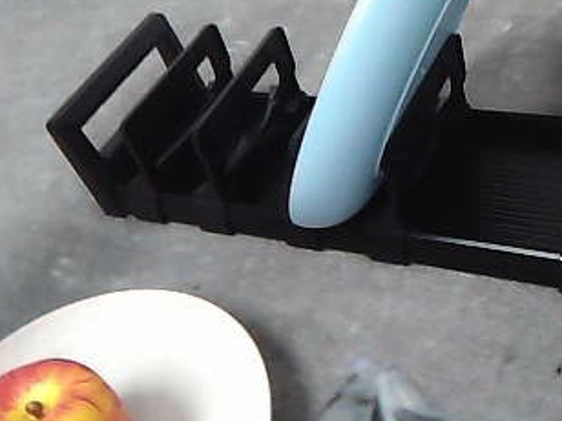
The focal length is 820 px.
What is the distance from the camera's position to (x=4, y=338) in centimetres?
51.2

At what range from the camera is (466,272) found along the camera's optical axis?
0.43 metres

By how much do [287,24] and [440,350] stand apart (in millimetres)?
347

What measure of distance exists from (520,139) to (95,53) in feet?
1.30

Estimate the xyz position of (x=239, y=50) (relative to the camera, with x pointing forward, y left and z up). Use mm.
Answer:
(658, 31, 126)

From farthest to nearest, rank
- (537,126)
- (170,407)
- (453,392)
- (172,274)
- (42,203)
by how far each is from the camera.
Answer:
1. (42,203)
2. (172,274)
3. (537,126)
4. (170,407)
5. (453,392)

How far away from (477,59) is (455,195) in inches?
5.34

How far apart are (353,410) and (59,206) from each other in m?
0.50

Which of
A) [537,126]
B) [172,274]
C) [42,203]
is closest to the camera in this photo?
[537,126]

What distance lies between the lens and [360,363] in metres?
0.41

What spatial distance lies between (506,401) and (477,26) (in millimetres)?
309

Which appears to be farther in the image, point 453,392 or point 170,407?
point 170,407

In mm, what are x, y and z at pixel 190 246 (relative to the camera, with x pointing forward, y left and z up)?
(516, 55, -23)

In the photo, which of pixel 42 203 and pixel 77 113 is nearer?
pixel 77 113

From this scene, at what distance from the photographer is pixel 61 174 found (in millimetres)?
615

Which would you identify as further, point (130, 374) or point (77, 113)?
point (77, 113)

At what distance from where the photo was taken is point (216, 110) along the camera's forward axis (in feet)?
1.57

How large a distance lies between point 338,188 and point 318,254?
0.339 feet

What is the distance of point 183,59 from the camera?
53.3 centimetres

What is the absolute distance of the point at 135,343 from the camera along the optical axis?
45.5 centimetres

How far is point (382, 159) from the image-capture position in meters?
0.40

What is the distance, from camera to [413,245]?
43.6 centimetres

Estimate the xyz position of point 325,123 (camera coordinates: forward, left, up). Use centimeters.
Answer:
(33.8, -1.8, 3.6)
